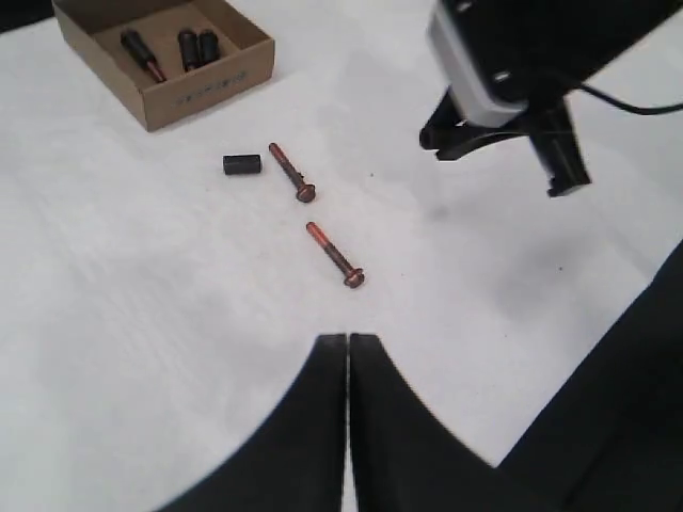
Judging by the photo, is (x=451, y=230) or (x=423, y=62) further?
(x=423, y=62)

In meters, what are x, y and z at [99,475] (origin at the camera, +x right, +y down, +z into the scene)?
(-0.155, 0.155, 0.339)

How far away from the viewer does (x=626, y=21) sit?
9.71 inches

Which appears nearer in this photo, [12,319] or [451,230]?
[12,319]

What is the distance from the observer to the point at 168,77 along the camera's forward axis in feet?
1.718

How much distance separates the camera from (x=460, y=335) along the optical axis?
1.459 ft

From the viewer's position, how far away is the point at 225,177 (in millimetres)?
478

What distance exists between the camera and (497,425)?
413mm

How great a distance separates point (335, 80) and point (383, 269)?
230 millimetres

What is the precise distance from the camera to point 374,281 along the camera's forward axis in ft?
1.491

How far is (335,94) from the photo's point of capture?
0.561m

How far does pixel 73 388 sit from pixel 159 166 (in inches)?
7.79

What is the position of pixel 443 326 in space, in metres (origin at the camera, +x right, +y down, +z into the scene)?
(0.085, 0.079, 0.446)

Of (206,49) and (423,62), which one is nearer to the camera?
(206,49)

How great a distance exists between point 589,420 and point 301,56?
0.450 m

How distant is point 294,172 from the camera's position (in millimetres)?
486

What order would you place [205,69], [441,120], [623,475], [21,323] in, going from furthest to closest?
[205,69]
[623,475]
[21,323]
[441,120]

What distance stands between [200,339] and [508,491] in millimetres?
361

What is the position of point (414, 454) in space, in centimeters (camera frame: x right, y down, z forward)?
(1.0, 3.0, 7.1)

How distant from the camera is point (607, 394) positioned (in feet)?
1.465

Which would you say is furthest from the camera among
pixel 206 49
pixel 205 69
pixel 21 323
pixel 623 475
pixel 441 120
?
pixel 206 49

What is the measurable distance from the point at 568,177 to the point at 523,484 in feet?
0.756

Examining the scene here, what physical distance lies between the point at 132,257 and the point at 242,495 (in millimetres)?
391
